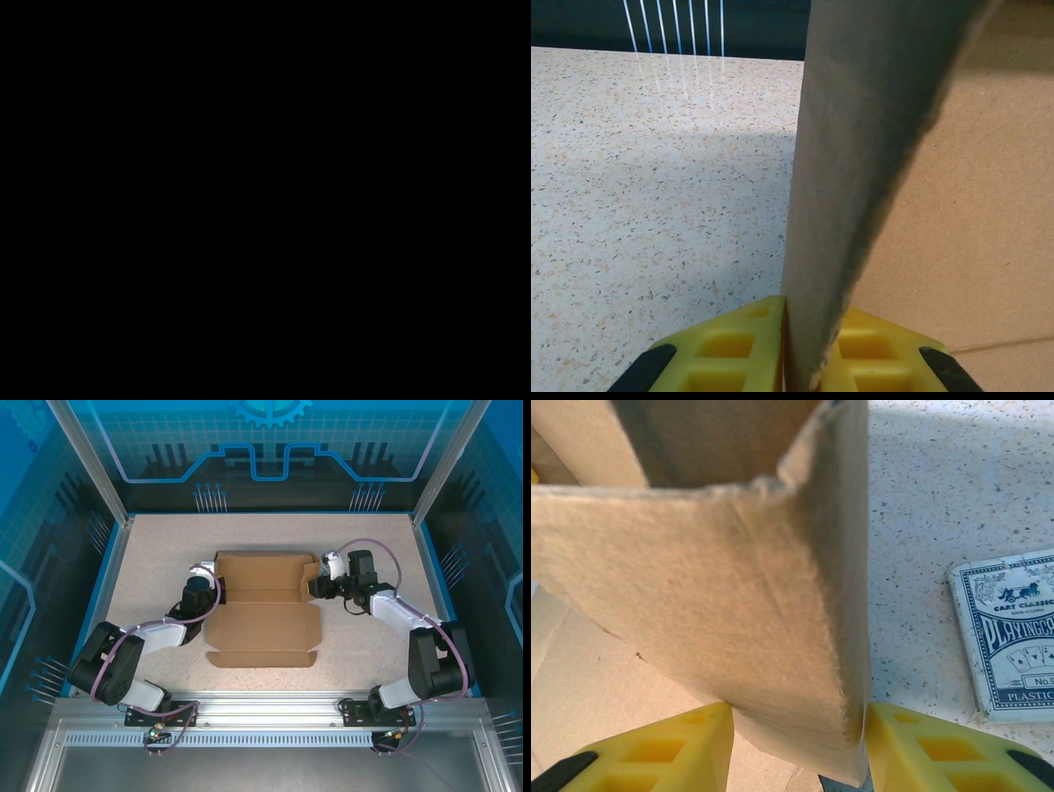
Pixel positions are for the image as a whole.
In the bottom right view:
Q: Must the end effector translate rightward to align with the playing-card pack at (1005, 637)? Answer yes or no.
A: yes
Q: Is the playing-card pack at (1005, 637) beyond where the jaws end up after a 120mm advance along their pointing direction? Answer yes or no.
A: no
